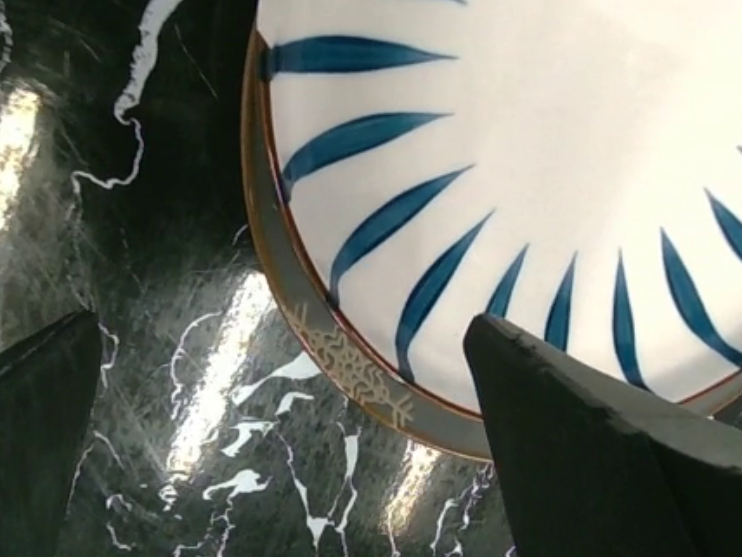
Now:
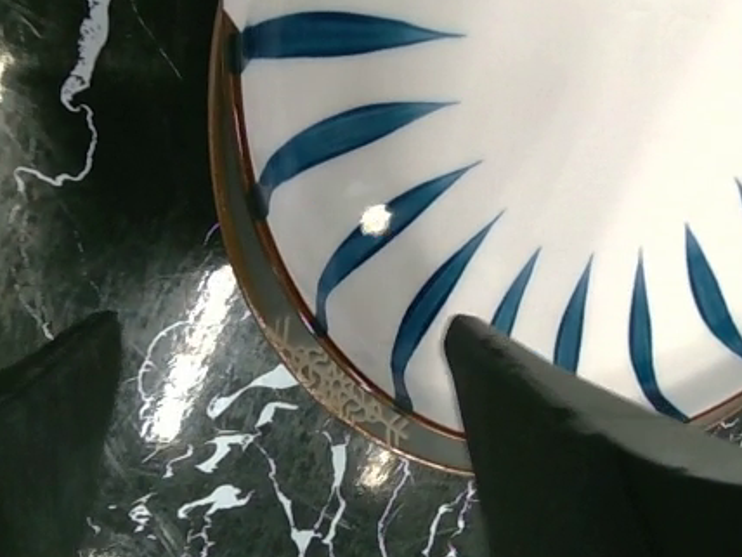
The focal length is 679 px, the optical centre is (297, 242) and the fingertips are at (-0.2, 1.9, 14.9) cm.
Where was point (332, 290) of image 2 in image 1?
[344, 272]
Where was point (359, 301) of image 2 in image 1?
[368, 284]
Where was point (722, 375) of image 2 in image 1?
[700, 367]
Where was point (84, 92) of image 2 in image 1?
[134, 108]
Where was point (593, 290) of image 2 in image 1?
[578, 284]
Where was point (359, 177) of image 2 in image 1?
[369, 176]
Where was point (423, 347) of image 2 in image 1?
[428, 330]
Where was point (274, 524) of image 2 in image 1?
[291, 511]
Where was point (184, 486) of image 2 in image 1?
[209, 469]
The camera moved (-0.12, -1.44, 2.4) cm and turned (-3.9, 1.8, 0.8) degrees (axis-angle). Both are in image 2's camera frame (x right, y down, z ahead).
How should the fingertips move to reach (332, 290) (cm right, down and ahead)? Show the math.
Match in image 1: (344, 272)
Lens distortion: small
Without the rotation = (344, 272) rotated by (3.9, -1.8, -0.8) degrees = (323, 225)
Parallax in y = 225 - 290 = -65 px
Pixels from centre = 225 - 242 = -17 px
Depth = (focal length * move down - pixels from centre * move ahead) / parallax = (679 * (-1.44) - (-17) * 2.4) / (-65) = (-977.76 - (-40.8)) / (-65) = -936.96 / (-65) = 14.4 cm
Right of the camera = (x - centre x) * depth / focal length = (332 - 297) * 14.4 / 679 = 0.7 cm
Down from the camera = (y - centre y) * depth / focal length = (290 - 242) * 14.4 / 679 = 1.0 cm
From the fingertips = (right, down, depth) - fingertips = (0.7, 1.0, 14.4) - (-0.2, 1.9, 14.9) = (0.9, -0.9, -0.5) cm
Would closing now pinch that exact spot? maybe
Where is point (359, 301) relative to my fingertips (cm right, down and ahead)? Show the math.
Match in image 1: (368, 284)
Lens distortion: small
Without the rotation = (368, 284) rotated by (3.9, -1.8, -0.8) degrees = (347, 237)
Parallax in y = 237 - 301 = -64 px
Pixels from centre = 237 - 242 = -5 px
Depth = (focal length * move down - pixels from centre * move ahead) / parallax = (679 * (-1.44) - (-5) * 2.4) / (-64) = (-977.76 - (-12)) / (-64) = -965.76 / (-64) = 15.1 cm
Right of the camera = (x - centre x) * depth / focal length = (359 - 297) * 15.1 / 679 = 1.4 cm
Down from the camera = (y - centre y) * depth / focal length = (301 - 242) * 15.1 / 679 = 1.3 cm
From the fingertips = (right, down, depth) - fingertips = (1.4, 1.3, 15.1) - (-0.2, 1.9, 14.9) = (1.6, -0.6, 0.2) cm
Would closing now pinch that exact spot? maybe
